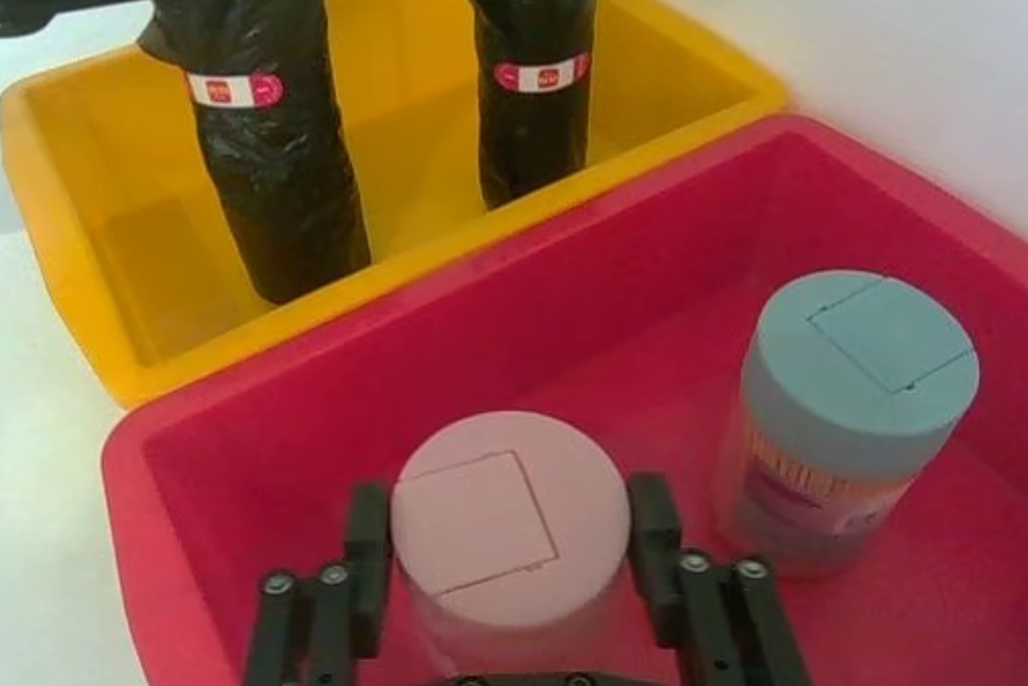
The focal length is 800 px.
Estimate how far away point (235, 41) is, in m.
0.23
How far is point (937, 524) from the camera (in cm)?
23.3
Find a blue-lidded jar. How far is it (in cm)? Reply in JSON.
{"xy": [849, 414], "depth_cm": 17.0}
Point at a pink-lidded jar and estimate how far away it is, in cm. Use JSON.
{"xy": [503, 558], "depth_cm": 15.9}
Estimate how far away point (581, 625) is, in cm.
15.7
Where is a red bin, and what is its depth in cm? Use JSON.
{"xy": [658, 279], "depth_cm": 26.9}
